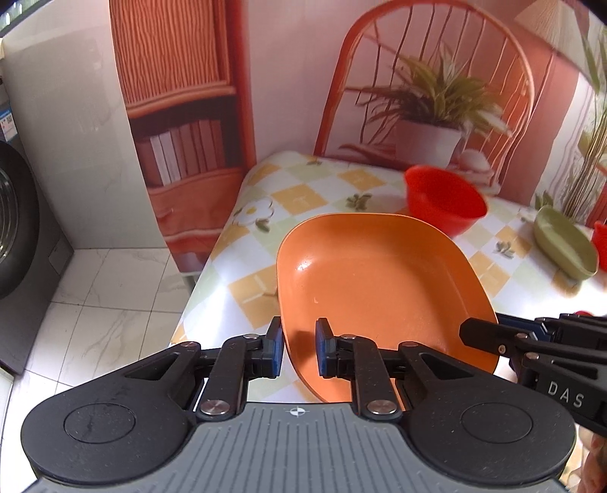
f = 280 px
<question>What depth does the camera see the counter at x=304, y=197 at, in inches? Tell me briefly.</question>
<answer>About 14.4 inches from the camera.</answer>
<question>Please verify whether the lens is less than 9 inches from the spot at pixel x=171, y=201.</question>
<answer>no</answer>
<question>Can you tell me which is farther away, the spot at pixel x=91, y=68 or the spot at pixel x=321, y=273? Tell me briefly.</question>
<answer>The spot at pixel x=91, y=68.</answer>
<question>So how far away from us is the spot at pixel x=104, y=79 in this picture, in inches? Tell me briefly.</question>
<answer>Approximately 20.8 inches.</answer>
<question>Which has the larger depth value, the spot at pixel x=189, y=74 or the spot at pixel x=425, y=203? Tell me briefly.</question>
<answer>The spot at pixel x=189, y=74 is the farther one.</answer>
